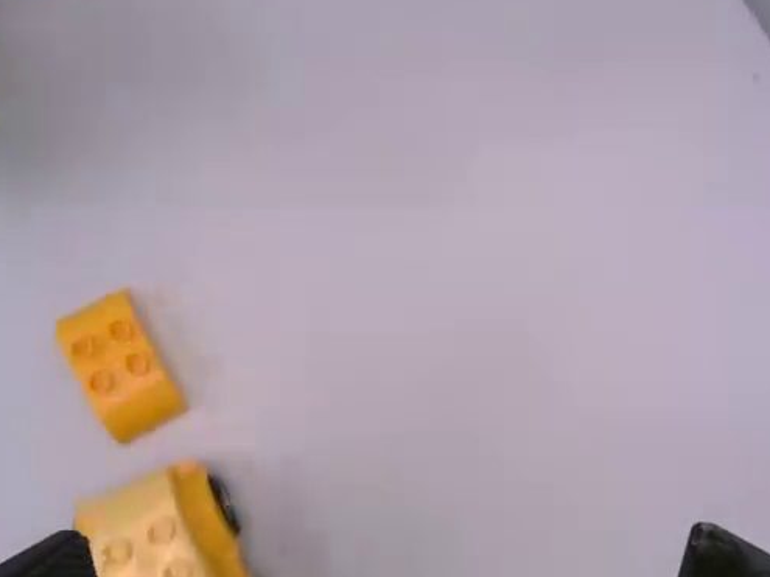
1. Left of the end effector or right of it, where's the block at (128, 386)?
Left
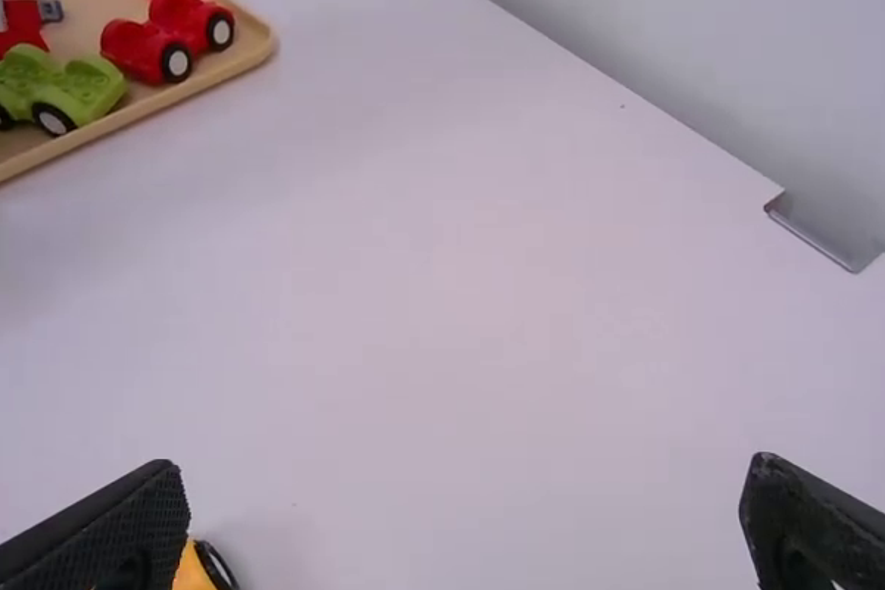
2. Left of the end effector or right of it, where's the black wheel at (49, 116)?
Left
